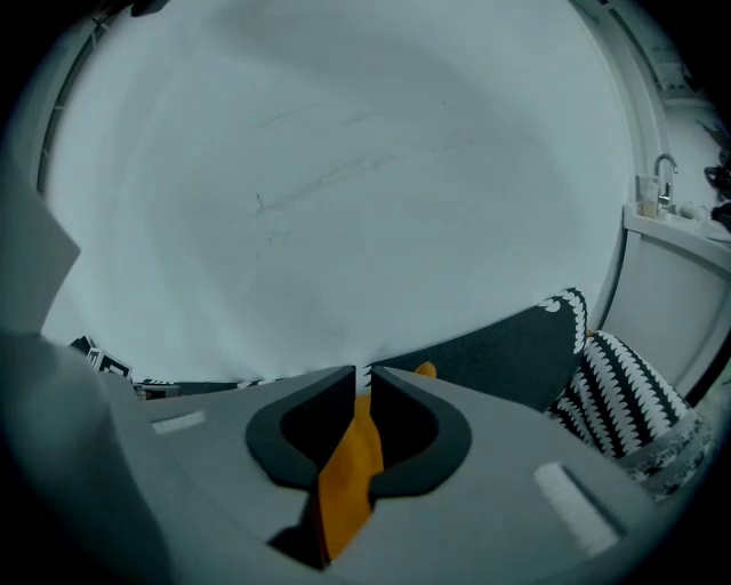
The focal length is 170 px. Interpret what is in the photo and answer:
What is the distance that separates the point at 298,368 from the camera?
296 mm

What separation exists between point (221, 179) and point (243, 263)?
0.404 feet

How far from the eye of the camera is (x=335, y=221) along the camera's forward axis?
0.666 feet

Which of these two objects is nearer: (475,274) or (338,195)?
(338,195)

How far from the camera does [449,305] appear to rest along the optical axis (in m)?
0.255

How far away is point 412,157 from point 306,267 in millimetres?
195

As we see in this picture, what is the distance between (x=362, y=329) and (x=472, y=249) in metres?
0.202

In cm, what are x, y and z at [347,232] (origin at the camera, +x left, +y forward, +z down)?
(2.2, 20.9, -7.1)

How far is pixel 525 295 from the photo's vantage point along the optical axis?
0.255 metres

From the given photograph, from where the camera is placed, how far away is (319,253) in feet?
0.715

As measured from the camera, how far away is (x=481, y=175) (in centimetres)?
18.0

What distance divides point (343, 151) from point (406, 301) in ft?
0.700

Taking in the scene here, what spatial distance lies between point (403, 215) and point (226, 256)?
0.256m

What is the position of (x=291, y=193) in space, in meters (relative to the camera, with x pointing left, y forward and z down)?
(0.091, 0.187, -0.118)

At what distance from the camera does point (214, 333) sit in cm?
26.5

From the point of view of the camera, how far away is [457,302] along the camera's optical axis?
0.831 ft

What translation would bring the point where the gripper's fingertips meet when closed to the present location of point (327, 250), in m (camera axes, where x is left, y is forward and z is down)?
(0.043, 0.111, -0.103)

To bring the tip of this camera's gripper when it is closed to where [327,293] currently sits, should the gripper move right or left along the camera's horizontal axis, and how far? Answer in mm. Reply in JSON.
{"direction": "left", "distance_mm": 47}

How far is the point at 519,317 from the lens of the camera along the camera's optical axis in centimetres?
25.9

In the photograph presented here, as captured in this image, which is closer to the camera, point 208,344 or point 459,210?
point 459,210

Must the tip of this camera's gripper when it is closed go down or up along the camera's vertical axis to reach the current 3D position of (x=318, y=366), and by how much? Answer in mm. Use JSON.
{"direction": "down", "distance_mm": 86}

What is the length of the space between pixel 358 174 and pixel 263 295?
21.3 centimetres

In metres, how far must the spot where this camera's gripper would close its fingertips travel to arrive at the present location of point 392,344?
0.185

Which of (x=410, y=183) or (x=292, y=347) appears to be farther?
(x=292, y=347)

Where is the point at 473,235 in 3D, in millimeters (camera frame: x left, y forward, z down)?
(-150, 213, -75)
